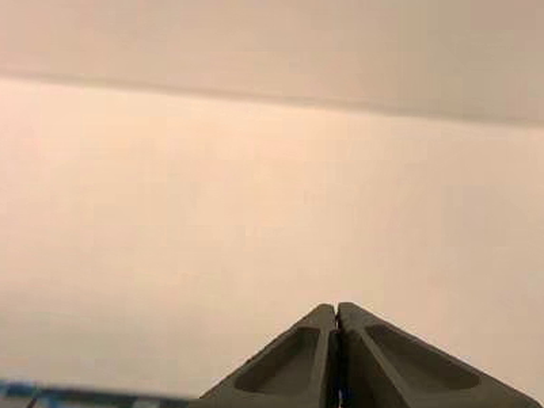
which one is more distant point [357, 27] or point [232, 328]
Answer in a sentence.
Given point [357, 27] and point [232, 328], the farther one from the lens is point [357, 27].
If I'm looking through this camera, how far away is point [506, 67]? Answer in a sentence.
Relative to the camera, point [506, 67] sits at a depth of 0.554m.
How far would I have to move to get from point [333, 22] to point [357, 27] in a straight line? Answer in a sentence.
A string stretched from point [333, 22] to point [357, 27] would measure 0.024m.
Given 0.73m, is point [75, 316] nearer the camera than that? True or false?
true
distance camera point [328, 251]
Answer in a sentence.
The camera sees point [328, 251] at a depth of 0.512m.
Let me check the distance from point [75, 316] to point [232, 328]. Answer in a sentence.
The actual distance between point [75, 316] and point [232, 328] is close to 0.137m.
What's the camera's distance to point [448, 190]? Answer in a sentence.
Measured from the camera, point [448, 190] is 0.547m away.
